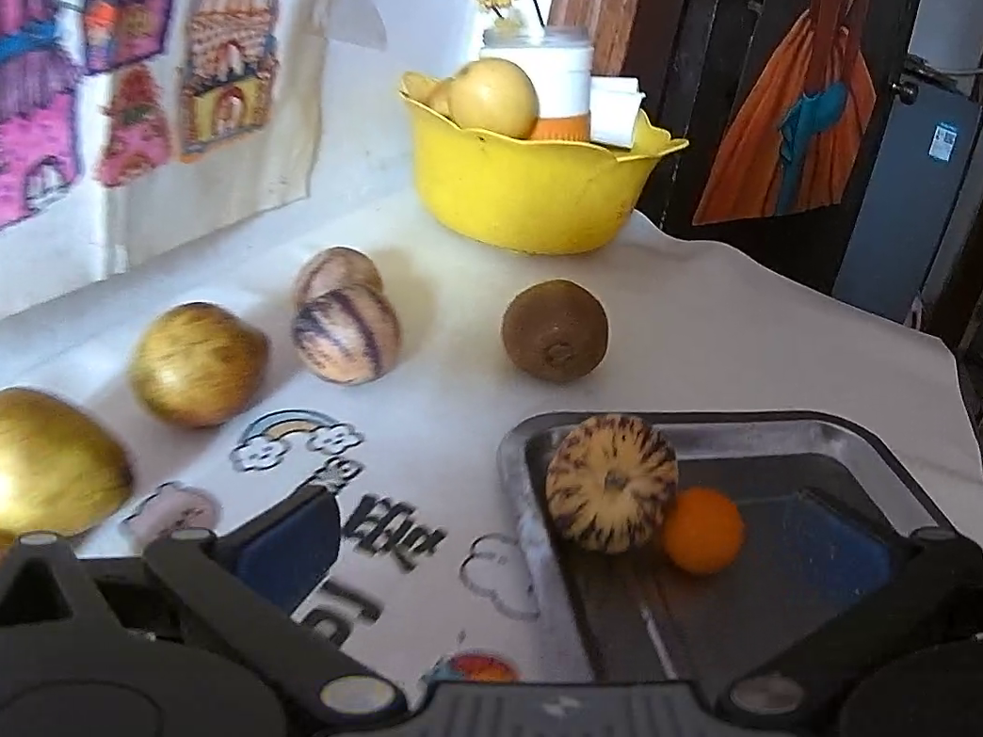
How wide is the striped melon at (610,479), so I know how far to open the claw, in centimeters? approximately 4.5 centimeters
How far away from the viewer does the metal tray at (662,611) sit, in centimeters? approximately 23.9 centimeters
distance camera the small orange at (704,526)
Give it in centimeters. approximately 25.3 centimeters
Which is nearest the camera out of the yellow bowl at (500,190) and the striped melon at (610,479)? the striped melon
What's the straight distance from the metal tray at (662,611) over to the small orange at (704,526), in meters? approximately 0.036 meters
